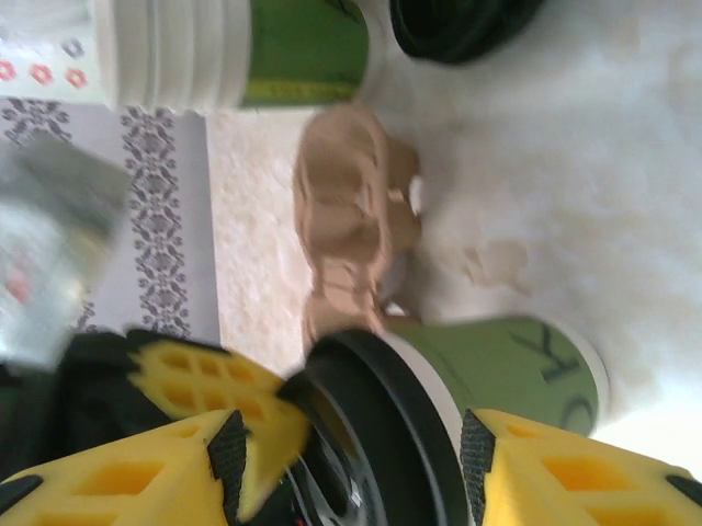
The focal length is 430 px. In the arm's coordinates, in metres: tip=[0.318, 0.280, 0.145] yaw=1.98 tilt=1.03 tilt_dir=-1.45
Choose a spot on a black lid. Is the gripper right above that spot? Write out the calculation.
Black lid: pixel (446, 32)
Going straight down, the gripper lands at: (651, 319)
Gap right in the picture ≈ -0.074 m
Gap up in the picture ≈ 0.115 m
Picture right, in the arm's axes = (cos(yaw), sin(yaw)) = (cos(1.98), sin(1.98)) = (-0.398, 0.917)
Picture up, in the arm's axes = (-sin(yaw), cos(yaw)) = (-0.917, -0.398)
Move = gap right × picture right + gap up × picture up = -0.074 × (-0.398, 0.917) + 0.115 × (-0.917, -0.398) = (-0.076, -0.114) m
New position = tip + move = (0.318, 0.280) + (-0.076, -0.114) = (0.242, 0.166) m
Length of the move = √((-0.076)² + (-0.114)²) = 0.137 m
Lined up (within 0.02 m)? 0.137 ≥ 0.02, so no
